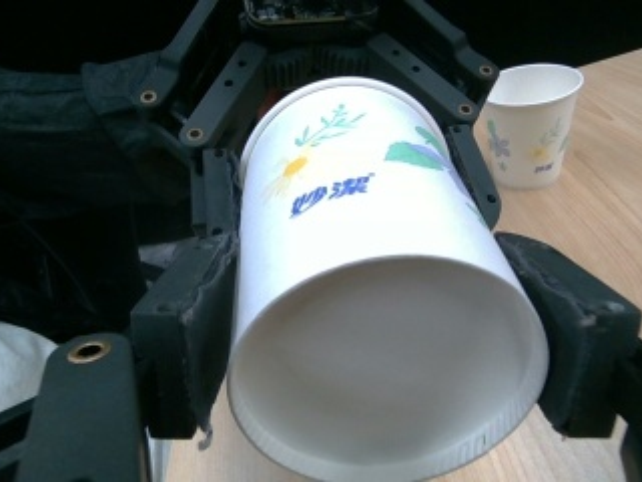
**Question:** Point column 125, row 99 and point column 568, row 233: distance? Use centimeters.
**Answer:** 31.2cm

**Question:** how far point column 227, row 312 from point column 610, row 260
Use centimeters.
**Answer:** 28.6cm

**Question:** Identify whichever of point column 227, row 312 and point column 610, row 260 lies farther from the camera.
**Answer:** point column 610, row 260

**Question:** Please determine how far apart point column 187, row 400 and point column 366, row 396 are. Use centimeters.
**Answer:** 2.9cm

